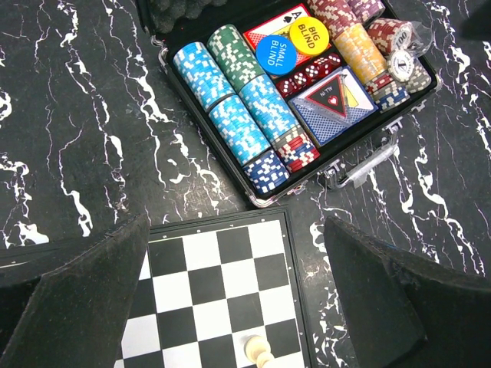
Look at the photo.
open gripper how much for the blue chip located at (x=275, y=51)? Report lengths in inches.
1.9 in
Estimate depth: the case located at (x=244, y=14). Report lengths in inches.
13.5 in
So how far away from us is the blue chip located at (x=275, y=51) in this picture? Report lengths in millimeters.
349 mm
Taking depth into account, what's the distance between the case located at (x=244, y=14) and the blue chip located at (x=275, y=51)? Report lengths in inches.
2.1 in
